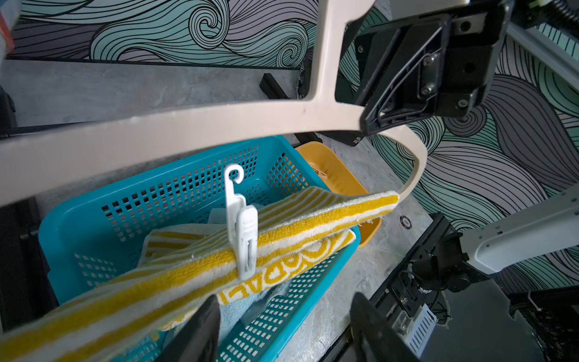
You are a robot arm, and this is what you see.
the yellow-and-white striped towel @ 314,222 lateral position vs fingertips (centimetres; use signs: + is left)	-2
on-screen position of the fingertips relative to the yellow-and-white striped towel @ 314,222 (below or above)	below
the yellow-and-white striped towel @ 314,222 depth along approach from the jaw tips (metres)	0.07
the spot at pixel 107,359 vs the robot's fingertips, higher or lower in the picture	lower
